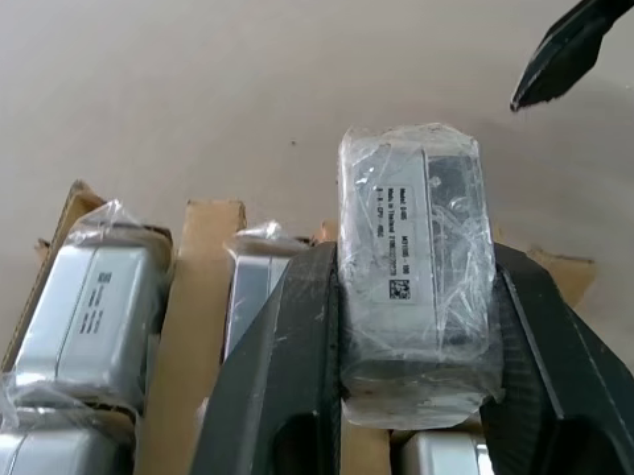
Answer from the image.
Tell me: the spot at 254,188 or the spot at 521,264, which is nearer the camera? spot at 521,264
Check which of the spot at 69,302 and the spot at 378,286 is farther from the camera. spot at 69,302
Is the gap between the camera and the spot at 132,180 smaller than 300 millimeters? yep
